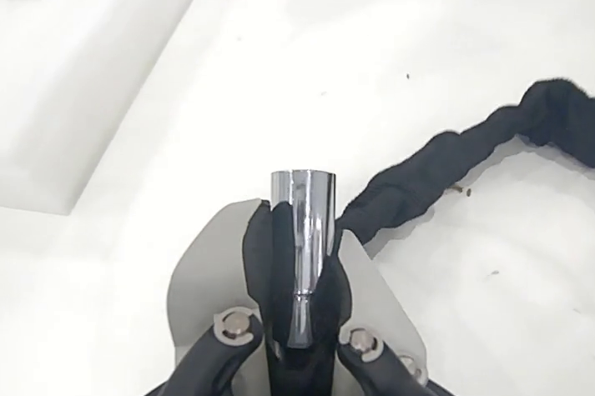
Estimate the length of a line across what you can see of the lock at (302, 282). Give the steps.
Real size ≈ 5.0 cm
Edges: (302, 169), (302, 347)
Apparent size = 347 - 169 = 178 px
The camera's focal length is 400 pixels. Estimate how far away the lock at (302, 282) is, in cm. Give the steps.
Distance = focal length * real size / apparent size = 400 * 5.0 / 178 = 11.2 cm
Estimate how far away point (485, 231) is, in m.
0.166
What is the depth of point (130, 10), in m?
0.230
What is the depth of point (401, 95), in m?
0.210
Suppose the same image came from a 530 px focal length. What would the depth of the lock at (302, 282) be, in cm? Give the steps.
Distance = focal length * real size / apparent size = 530 * 5.0 / 178 = 14.9 cm
